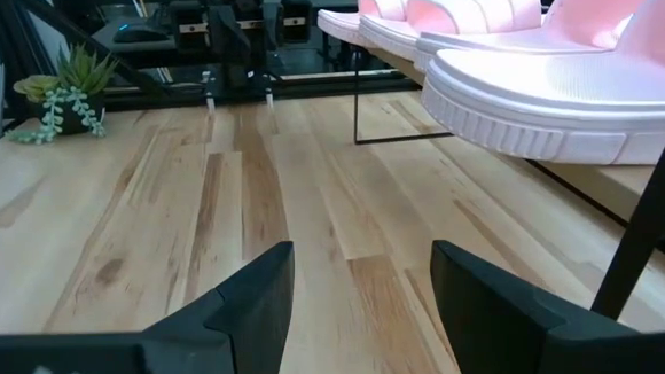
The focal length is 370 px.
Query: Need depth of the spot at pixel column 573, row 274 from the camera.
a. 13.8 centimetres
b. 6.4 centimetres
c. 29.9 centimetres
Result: c
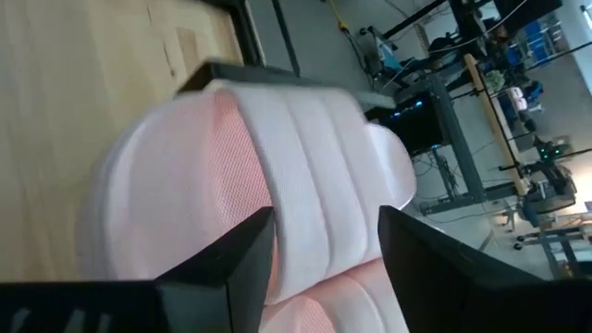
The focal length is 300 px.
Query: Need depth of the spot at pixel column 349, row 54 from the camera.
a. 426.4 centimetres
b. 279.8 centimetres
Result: b
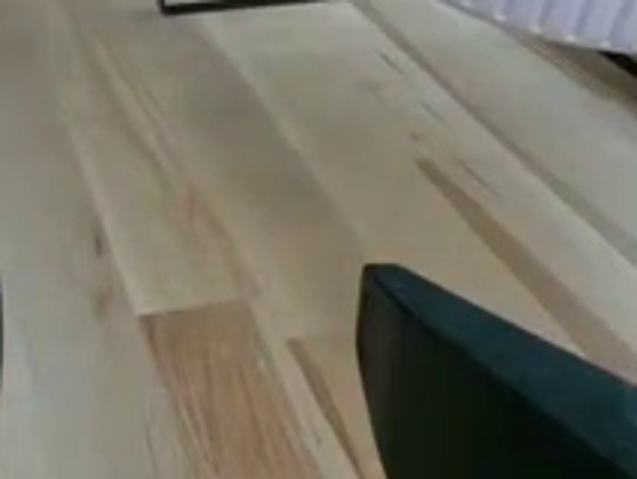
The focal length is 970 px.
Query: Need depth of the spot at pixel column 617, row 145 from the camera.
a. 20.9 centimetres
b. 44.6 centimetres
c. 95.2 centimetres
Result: b
